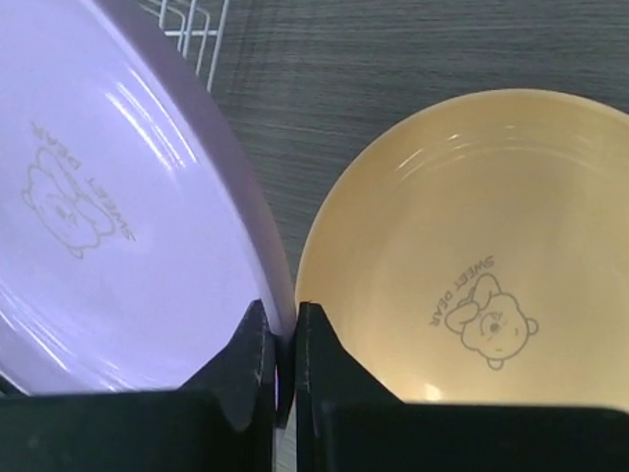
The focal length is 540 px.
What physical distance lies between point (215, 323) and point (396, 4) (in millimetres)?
247

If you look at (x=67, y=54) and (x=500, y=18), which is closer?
(x=67, y=54)

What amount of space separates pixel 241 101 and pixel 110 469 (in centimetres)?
39.0

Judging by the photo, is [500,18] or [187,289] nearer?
[187,289]

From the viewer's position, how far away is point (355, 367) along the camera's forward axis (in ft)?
0.315

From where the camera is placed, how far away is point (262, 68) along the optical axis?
393mm

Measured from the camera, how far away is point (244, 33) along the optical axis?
407mm

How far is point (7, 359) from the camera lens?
0.725 feet

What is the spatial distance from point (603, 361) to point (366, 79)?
0.672 ft

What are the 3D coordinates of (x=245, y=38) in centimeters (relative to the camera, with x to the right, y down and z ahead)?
(-5.1, -14.7, 40.5)

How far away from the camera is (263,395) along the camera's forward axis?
92mm

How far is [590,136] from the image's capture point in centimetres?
23.1

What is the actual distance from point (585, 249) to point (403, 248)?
8.9cm

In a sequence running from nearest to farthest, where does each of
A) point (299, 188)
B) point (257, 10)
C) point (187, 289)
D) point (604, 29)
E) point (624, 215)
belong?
point (187, 289), point (624, 215), point (604, 29), point (299, 188), point (257, 10)

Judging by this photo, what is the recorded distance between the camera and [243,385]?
0.283ft

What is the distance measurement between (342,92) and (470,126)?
115 millimetres

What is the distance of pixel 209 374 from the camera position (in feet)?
0.301

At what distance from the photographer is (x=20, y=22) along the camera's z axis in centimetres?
13.4

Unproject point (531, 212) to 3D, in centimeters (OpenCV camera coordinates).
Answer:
(10.5, -1.1, 26.4)

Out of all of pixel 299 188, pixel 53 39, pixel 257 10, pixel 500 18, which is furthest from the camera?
pixel 257 10

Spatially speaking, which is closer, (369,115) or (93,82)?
(93,82)

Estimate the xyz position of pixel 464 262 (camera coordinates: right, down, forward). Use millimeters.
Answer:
(78, 14, 283)

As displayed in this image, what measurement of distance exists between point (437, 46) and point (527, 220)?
115 mm
